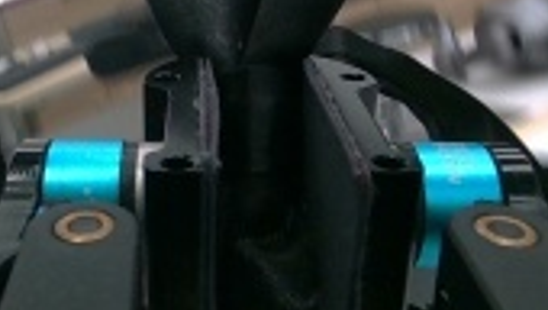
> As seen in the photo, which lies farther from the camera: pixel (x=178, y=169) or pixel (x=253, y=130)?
Pixel (x=253, y=130)
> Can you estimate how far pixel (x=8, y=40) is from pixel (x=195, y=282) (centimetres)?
247.5 cm
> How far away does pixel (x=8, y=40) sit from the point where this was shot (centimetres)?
234.0 cm
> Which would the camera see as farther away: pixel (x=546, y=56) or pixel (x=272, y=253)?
Pixel (x=546, y=56)
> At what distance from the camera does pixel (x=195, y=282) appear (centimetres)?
8.2 cm
